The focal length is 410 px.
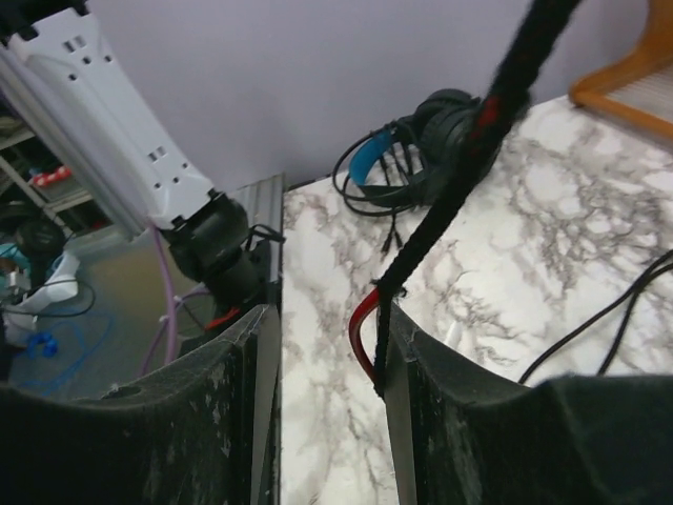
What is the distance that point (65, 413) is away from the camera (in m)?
0.041

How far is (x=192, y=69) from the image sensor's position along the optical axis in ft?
2.054

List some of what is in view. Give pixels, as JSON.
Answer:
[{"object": "band", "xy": [405, 147]}]

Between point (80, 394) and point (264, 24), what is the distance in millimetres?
554

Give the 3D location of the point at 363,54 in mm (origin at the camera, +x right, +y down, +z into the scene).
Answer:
(36, -309, 630)

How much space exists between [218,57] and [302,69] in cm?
12.8

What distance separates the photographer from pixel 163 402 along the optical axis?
61 mm

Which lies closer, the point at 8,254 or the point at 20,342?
the point at 20,342

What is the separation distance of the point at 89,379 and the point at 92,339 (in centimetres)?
8.0

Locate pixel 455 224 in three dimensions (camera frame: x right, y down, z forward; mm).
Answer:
(142, -38, 505)

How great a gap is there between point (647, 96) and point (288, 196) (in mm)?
542

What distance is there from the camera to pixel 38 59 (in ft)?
1.052

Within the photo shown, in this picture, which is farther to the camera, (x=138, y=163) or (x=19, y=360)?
(x=19, y=360)

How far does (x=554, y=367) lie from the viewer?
1.104 feet

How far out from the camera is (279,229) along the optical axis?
62.5 centimetres

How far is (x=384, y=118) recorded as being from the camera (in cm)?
69.7

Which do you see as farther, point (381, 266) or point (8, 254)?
point (8, 254)

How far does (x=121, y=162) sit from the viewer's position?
0.376 meters
